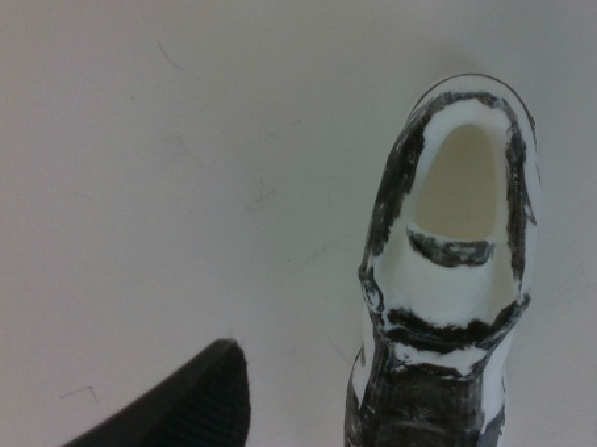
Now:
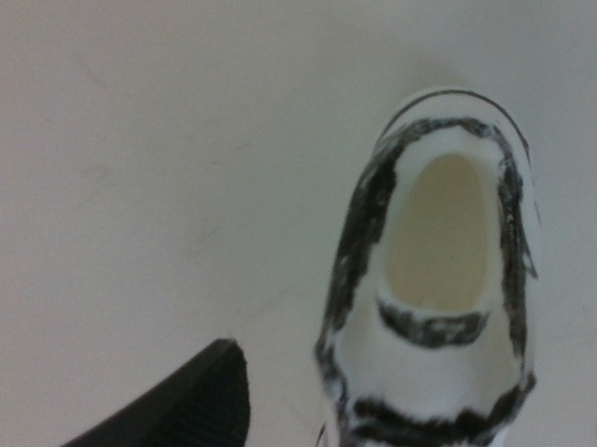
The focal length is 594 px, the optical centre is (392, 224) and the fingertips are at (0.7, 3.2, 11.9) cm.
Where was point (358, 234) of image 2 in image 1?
[393, 186]
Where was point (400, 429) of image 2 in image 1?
[423, 334]
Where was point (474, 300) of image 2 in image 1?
[483, 235]
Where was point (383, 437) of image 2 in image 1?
[409, 340]
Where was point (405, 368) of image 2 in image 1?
[428, 283]
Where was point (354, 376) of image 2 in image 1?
[388, 292]
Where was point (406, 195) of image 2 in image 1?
[432, 158]
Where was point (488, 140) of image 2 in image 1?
[498, 110]
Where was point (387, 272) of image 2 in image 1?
[415, 216]
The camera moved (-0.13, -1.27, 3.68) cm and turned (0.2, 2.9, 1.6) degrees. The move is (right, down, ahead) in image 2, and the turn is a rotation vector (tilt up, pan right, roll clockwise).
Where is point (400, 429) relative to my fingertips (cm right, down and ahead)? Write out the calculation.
In image 1: (423, 334)
Lens distortion: small
Corrected for the turn = (423, 334) rotated by (-0.2, -2.9, -1.6) degrees = (396, 335)
Disparity in y = 335 - 429 = -94 px
Pixels from centre = 335 - 224 = 111 px
Depth = (focal length * move down - pixels from centre * move ahead) / disparity = (594 * (-1.27) - 111 * 3.68) / (-94) = (-754.38 - 408.48) / (-94) = -1162.86 / (-94) = 12.4 cm
Right of the camera = (x - centre x) * depth / focal length = (400 - 392) * 12.4 / 594 = 0.2 cm
Down from the camera = (y - centre y) * depth / focal length = (429 - 224) * 12.4 / 594 = 4.3 cm
Offset = (right, down, depth) - fingertips = (0.2, 4.3, 12.4) - (0.7, 3.2, 11.9) = (-0.5, 1.1, 0.5) cm
Between the fingers? maybe
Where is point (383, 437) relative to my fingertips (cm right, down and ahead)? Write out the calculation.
In image 1: (409, 340)
Lens distortion: small
Corrected for the turn = (409, 340) rotated by (-0.2, -2.9, -1.6) degrees = (382, 342)
Disparity in y = 342 - 437 = -95 px
Pixels from centre = 342 - 224 = 118 px
Depth = (focal length * move down - pixels from centre * move ahead) / disparity = (594 * (-1.27) - 118 * 3.68) / (-95) = (-754.38 - 434.24) / (-95) = -1188.62 / (-95) = 12.5 cm
Right of the camera = (x - centre x) * depth / focal length = (383 - 392) * 12.5 / 594 = -0.2 cm
Down from the camera = (y - centre y) * depth / focal length = (437 - 224) * 12.5 / 594 = 4.5 cm
Offset = (right, down, depth) - fingertips = (-0.2, 4.5, 12.5) - (0.7, 3.2, 11.9) = (-0.9, 1.3, 0.6) cm
Between the fingers? maybe
